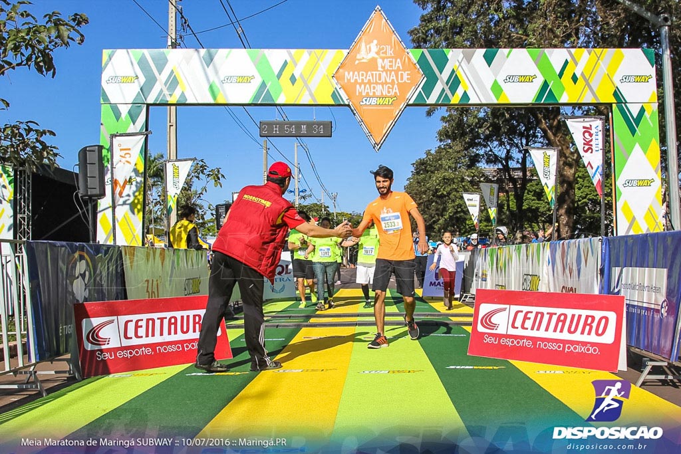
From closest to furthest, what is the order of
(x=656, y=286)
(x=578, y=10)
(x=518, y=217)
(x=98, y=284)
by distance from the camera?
(x=656, y=286), (x=98, y=284), (x=578, y=10), (x=518, y=217)

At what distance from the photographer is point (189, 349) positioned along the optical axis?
695 centimetres

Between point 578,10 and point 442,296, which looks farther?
point 578,10

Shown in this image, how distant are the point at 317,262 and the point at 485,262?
398cm

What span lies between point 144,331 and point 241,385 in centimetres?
146

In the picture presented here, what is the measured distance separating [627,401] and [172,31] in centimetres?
1872

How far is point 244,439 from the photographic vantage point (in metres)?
4.02

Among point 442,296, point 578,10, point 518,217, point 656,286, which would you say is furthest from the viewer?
point 518,217

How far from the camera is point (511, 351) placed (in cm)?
682

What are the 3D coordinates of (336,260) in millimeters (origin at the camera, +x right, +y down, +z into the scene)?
(-74, 676, 13219)

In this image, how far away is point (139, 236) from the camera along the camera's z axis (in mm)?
12609

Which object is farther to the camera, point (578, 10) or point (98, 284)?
point (578, 10)

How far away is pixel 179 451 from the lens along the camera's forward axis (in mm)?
3824

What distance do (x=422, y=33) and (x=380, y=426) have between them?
2281cm

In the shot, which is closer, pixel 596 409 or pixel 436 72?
pixel 596 409

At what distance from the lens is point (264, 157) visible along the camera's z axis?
38.6m

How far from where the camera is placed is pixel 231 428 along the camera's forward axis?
4281 mm

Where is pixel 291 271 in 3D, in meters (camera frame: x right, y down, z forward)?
(-1.29, 1.18, 17.16)

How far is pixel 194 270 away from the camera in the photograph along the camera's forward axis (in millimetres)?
12203

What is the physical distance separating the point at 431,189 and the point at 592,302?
43575mm

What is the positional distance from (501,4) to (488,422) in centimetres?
2021

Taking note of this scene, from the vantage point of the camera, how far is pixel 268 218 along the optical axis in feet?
20.3

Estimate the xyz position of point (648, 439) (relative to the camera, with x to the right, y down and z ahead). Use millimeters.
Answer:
(1868, 1292, 3951)
